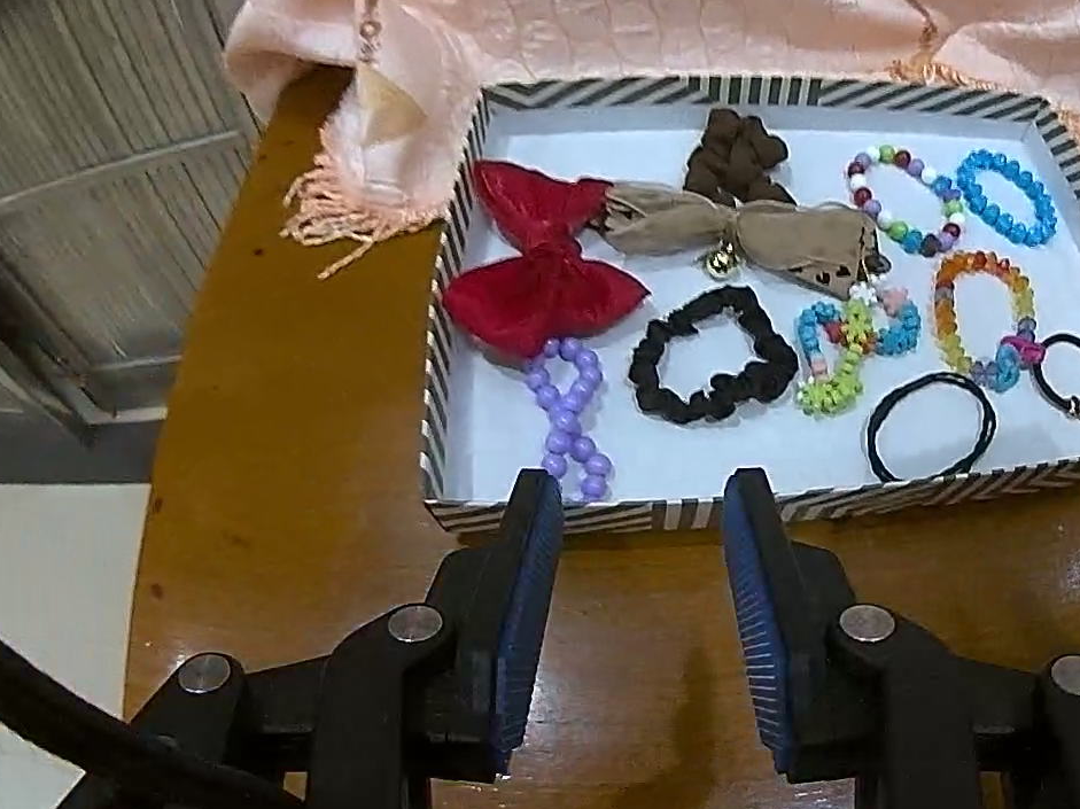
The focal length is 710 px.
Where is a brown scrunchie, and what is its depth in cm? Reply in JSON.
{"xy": [737, 152], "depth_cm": 34.0}
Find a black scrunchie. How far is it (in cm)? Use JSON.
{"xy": [762, 380], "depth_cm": 27.5}
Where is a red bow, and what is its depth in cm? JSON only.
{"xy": [533, 297], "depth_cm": 28.6}
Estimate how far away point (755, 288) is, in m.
0.320
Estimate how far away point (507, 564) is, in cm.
9.3
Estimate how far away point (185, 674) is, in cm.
6.2
